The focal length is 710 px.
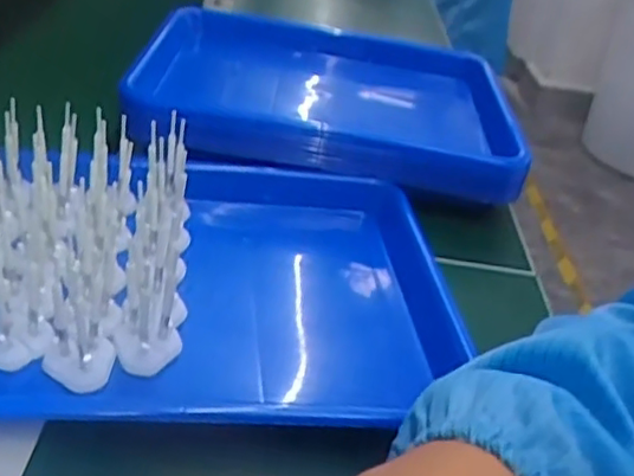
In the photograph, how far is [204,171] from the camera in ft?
1.771

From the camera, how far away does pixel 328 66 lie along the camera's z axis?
2.405 ft

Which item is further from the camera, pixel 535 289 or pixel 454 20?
pixel 454 20

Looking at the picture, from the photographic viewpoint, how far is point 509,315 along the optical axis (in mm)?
573

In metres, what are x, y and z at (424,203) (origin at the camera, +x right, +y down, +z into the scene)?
(0.085, -0.028, 0.576)

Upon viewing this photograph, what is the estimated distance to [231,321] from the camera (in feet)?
1.459

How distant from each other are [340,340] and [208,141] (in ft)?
0.631

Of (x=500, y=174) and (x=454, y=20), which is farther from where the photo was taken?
(x=454, y=20)

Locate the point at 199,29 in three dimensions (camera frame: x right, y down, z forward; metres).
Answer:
(-0.115, -0.205, 0.685)

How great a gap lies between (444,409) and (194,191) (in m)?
0.289

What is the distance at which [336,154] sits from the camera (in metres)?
0.554

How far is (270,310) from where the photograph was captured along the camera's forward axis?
46.9 cm

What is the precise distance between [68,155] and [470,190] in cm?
30.8

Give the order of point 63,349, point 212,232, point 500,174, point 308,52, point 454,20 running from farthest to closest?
point 454,20 > point 308,52 > point 500,174 > point 212,232 > point 63,349

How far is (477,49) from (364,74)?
6.377 ft

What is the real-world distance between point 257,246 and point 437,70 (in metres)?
0.340

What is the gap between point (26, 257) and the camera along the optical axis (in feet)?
1.395

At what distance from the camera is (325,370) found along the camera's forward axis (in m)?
0.427

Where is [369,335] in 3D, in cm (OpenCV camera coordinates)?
(3.3, 6.2, 45.7)

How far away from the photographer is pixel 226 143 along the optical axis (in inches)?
21.48

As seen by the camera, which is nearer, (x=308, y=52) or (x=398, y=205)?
(x=398, y=205)

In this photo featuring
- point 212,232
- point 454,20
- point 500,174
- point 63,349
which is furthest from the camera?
point 454,20

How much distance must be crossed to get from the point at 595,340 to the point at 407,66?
0.483 meters
